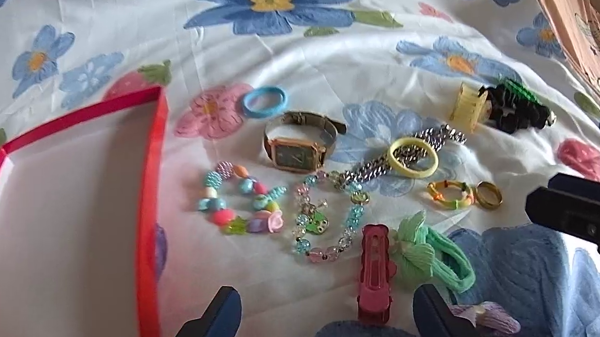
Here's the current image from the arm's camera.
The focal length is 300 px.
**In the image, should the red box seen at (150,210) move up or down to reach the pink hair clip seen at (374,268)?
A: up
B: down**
B: down

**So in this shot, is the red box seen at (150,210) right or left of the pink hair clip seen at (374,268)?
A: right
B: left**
B: left

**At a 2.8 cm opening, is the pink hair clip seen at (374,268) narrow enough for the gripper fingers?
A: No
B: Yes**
B: Yes

